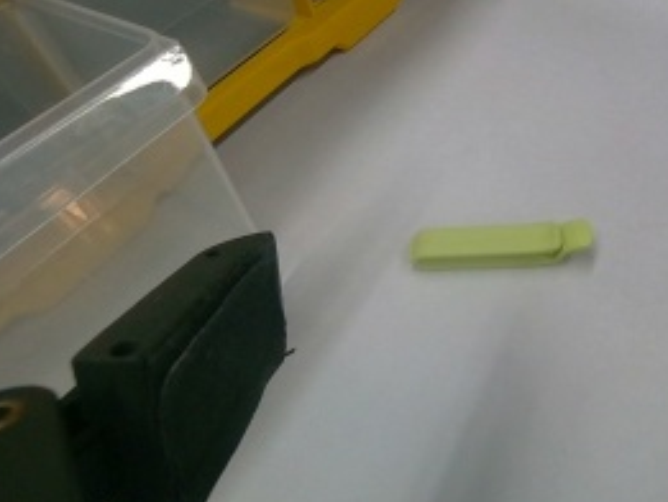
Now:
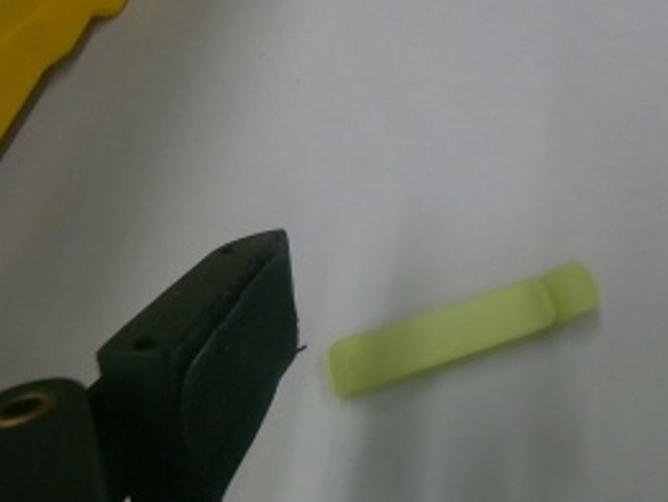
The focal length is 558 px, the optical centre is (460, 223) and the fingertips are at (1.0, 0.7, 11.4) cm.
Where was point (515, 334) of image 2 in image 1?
[530, 250]
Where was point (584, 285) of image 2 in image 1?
[585, 232]
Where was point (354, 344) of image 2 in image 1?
[431, 234]
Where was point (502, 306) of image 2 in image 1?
[527, 232]
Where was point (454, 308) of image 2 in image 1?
[498, 226]
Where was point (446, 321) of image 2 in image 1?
[490, 233]
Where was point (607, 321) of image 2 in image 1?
[599, 266]
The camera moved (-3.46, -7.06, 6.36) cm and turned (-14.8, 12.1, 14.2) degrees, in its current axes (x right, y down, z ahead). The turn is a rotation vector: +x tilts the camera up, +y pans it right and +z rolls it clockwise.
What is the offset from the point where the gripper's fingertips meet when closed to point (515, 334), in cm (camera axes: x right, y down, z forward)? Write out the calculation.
In image 1: (530, 250)
Lens distortion: small
With the camera's turn undone = (530, 250) rotated by (14.8, -12.1, -14.2) degrees = (399, 102)
Disparity in y = 102 - 334 = -232 px
Pixels from centre = 102 - 223 = -121 px
Depth = (focal length · move down - pixels from centre · move ahead) / disparity = (558 · (-7.06) - (-121) · 6.36) / (-232) = (-3939.48 - (-769.56)) / (-232) = -3169.92 / (-232) = 13.7 cm
Right of the camera = (x - centre x) · depth / focal length = (515 - 460) · 13.7 / 558 = 1.4 cm
Down from the camera = (y - centre y) · depth / focal length = (334 - 223) · 13.7 / 558 = 2.7 cm
Offset = (right, down, depth) - fingertips = (1.4, 2.7, 13.7) - (1.0, 0.7, 11.4) = (0.4, 2.0, 2.3) cm
Between the fingers? no
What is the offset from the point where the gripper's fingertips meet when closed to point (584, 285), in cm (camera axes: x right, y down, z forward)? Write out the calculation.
In image 1: (585, 232)
Lens distortion: small
With the camera's turn undone = (585, 232) rotated by (14.8, -12.1, -14.2) degrees = (448, 71)
Disparity in y = 71 - 285 = -214 px
Pixels from centre = 71 - 223 = -152 px
Depth = (focal length · move down - pixels from centre · move ahead) / disparity = (558 · (-7.06) - (-152) · 6.36) / (-214) = (-3939.48 - (-966.72)) / (-214) = -2972.76 / (-214) = 13.9 cm
Right of the camera = (x - centre x) · depth / focal length = (584 - 460) · 13.9 / 558 = 3.1 cm
Down from the camera = (y - centre y) · depth / focal length = (285 - 223) · 13.9 / 558 = 1.5 cm
Offset = (right, down, depth) - fingertips = (3.1, 1.5, 13.9) - (1.0, 0.7, 11.4) = (2.1, 0.8, 2.5) cm
Between the fingers? no
